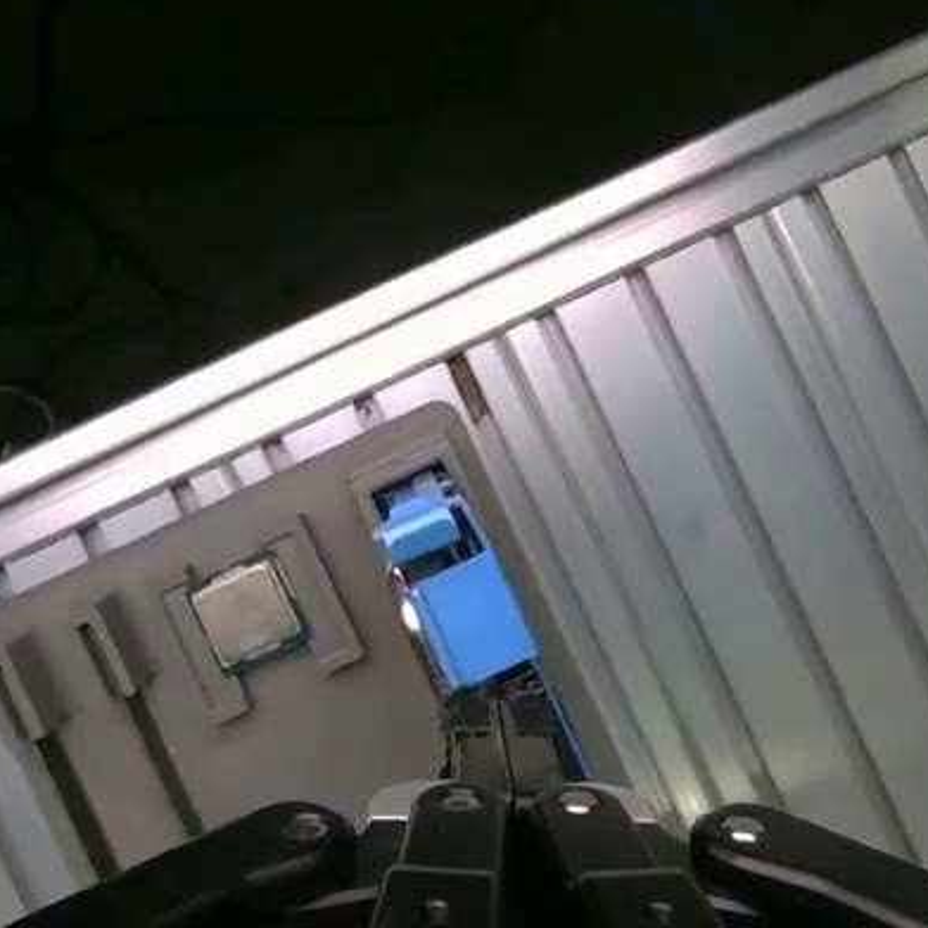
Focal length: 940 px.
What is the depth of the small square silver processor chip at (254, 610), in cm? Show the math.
True span: about 3.4 cm
Endpoints: (206, 634), (289, 593)
Span in the image = sqrt((289 - 206)^2 + (634 - 593)^2) = 93 px
Distance = focal length * true span / span in the image = 940 * 3.4 / 93 = 34.4 cm
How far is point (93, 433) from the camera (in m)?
0.368
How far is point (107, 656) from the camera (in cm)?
33.7
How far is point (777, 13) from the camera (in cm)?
125.8
